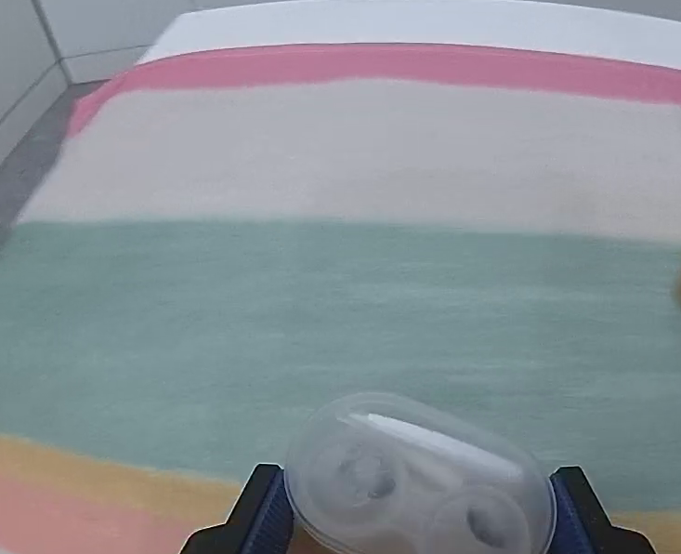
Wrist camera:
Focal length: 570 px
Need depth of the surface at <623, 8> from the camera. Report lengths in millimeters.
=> Relative to the camera, the surface at <623, 8> sits at a depth of 805 mm.
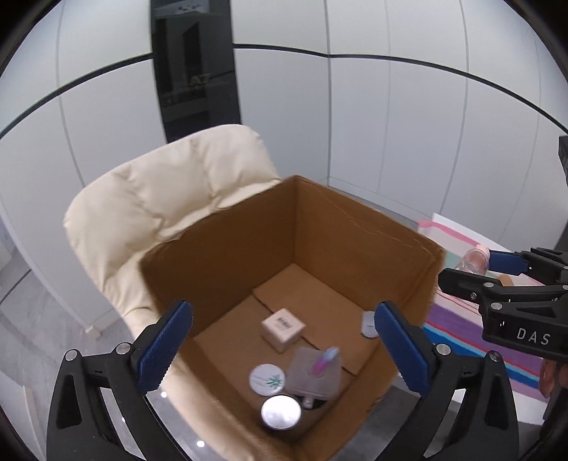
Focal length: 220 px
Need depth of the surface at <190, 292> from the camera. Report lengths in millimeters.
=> Relative to the camera, the surface at <190, 292> sits at a depth of 305 mm.
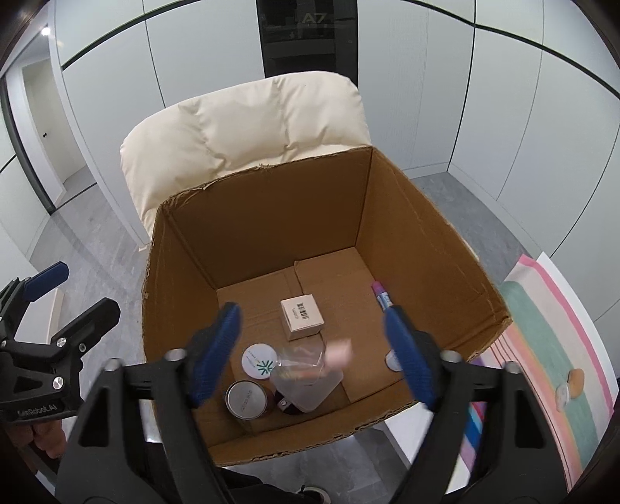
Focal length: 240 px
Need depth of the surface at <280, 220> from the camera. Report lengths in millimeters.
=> Relative to the camera, the surface at <280, 220> sits at a depth of 345 mm.
